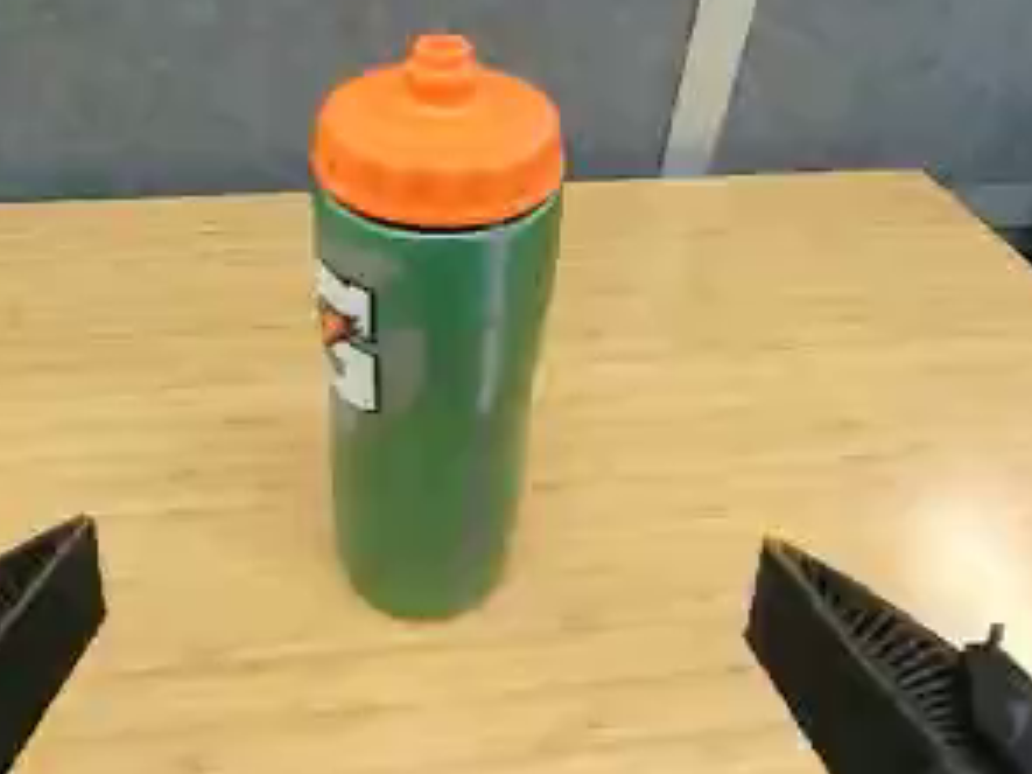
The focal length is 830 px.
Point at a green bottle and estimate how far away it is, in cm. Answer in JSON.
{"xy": [435, 145], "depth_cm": 20.4}
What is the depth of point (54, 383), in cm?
42.7
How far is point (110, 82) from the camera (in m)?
0.547
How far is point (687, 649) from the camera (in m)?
0.327
